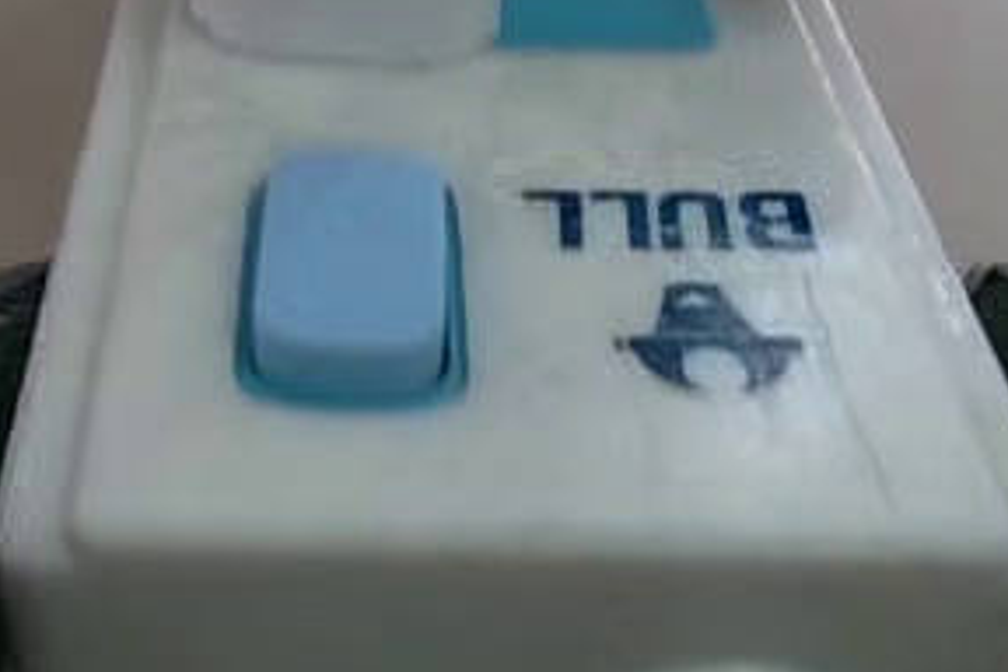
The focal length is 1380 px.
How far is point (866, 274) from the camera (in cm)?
8.8
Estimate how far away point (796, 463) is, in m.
0.07
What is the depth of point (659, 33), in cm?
10.6
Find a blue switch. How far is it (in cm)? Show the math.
Pixel: (355, 281)
Edges: (243, 278), (460, 278)
Size in the image = 460 - 243 = 217 px
Physical size ~ 1.3 cm
Distance = focal length * physical size / size in the image = 1380 * 1.3 / 217 = 8.3 cm
